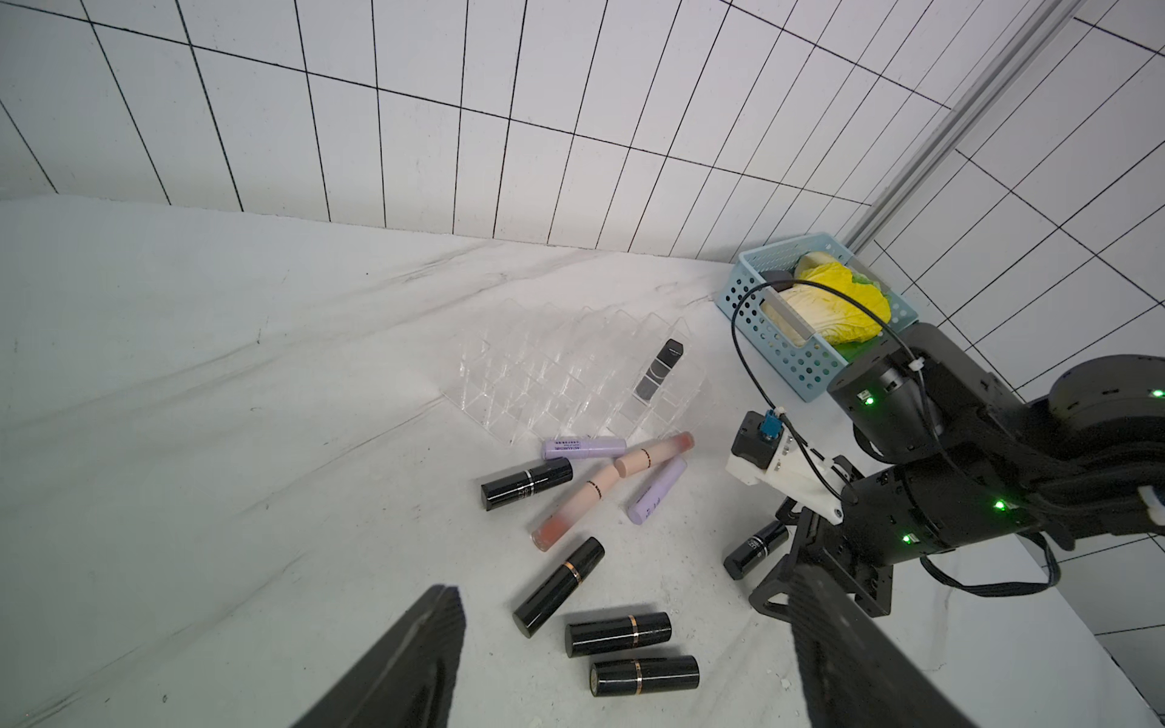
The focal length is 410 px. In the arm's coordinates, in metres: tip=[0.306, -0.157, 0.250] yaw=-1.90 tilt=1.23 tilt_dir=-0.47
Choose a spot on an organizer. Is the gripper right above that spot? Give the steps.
Organizer: at (552, 365)
Spot straight below the gripper: (471, 699)
Gap right in the picture: about 0.029 m
Gap up in the picture: about 0.268 m
Picture right, in the arm's axes = (cos(yaw), sin(yaw)) = (cos(-1.90), sin(-1.90)) = (-0.323, -0.946)
Picture up, in the arm's axes = (-sin(yaw), cos(yaw)) = (0.946, -0.323)
Move = gap right * picture right + gap up * picture up = 0.029 * (-0.323, -0.946) + 0.268 * (0.946, -0.323) = (0.244, -0.114) m
New position = tip + move = (0.306, -0.157) + (0.244, -0.114) = (0.550, -0.271) m
Length of the move = sqrt(0.244^2 + (-0.114)^2) = 0.269 m
Lined up (within 0.02 m)? 0.269 >= 0.02, so no
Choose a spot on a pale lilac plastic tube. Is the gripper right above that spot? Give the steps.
Pale lilac plastic tube: at (677, 463)
Spot straight below the gripper: (471, 699)
Gap right in the picture: about 0.162 m
Gap up in the picture: about 0.179 m
Picture right, in the arm's axes = (cos(yaw), sin(yaw)) = (cos(-1.90), sin(-1.90)) = (-0.323, -0.946)
Picture up, in the arm's axes = (-sin(yaw), cos(yaw)) = (0.946, -0.323)
Move = gap right * picture right + gap up * picture up = 0.162 * (-0.323, -0.946) + 0.179 * (0.946, -0.323) = (0.117, -0.211) m
New position = tip + move = (0.306, -0.157) + (0.117, -0.211) = (0.423, -0.368) m
Length of the move = sqrt(0.117^2 + (-0.211)^2) = 0.241 m
Lined up (within 0.02 m)? 0.241 >= 0.02, so no
